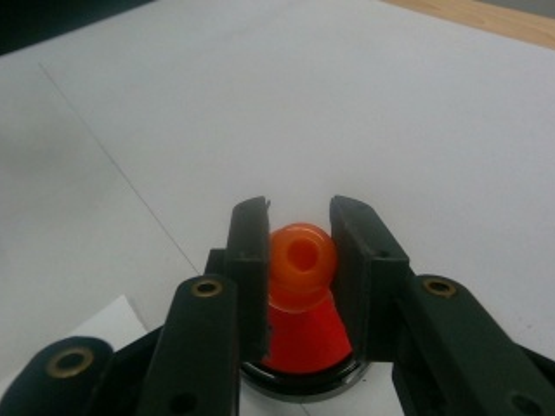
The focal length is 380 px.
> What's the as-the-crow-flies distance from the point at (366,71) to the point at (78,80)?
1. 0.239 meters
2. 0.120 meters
1
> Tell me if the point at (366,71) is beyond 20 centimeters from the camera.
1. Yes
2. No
1
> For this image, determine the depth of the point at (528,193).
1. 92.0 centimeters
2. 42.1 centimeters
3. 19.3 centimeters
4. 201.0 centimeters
3
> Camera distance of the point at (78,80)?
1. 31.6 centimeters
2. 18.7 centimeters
1
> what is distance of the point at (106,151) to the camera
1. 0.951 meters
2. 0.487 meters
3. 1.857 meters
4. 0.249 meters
4
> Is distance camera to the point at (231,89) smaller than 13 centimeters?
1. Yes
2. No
2
